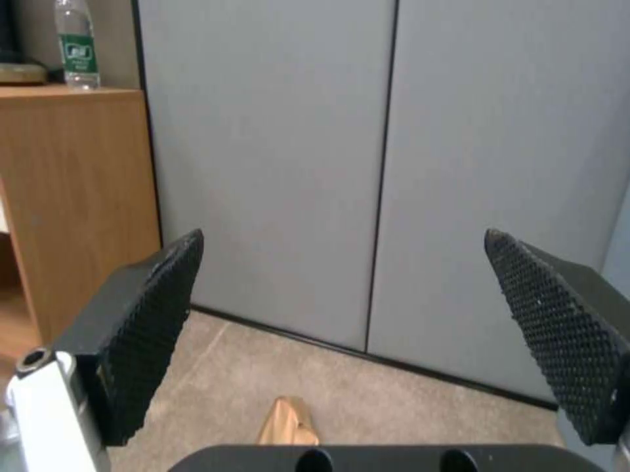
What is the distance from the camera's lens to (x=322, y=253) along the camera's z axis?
0.673m

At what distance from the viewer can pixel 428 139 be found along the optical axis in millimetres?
529

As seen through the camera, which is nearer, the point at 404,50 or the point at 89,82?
the point at 404,50

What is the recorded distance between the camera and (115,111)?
662 millimetres

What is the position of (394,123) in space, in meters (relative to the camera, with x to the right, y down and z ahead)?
(0.134, -0.143, 0.545)

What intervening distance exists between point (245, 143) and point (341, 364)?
0.430 m

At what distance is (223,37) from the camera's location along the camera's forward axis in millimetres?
615

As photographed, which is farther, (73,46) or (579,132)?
(73,46)

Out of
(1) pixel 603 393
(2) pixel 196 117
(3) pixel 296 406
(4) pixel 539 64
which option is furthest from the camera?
(2) pixel 196 117

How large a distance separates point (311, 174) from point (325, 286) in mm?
189

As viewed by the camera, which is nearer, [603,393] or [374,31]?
[603,393]

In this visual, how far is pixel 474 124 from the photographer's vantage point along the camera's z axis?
0.501 metres

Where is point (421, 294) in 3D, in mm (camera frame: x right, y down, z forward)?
(202, 85, 608)

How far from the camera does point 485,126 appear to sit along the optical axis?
49.7cm

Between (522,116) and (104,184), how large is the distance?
77.5 cm

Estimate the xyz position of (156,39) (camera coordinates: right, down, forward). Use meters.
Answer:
(-0.342, -0.315, 0.680)

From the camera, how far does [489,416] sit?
0.602 m

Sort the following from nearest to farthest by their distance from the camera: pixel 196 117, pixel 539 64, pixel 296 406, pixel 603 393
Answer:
pixel 603 393 < pixel 539 64 < pixel 296 406 < pixel 196 117

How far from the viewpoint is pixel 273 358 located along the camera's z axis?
2.485ft

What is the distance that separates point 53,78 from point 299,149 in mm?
617

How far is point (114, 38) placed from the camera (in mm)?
722

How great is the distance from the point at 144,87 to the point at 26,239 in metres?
0.342

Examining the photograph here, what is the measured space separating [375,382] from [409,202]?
0.314 m
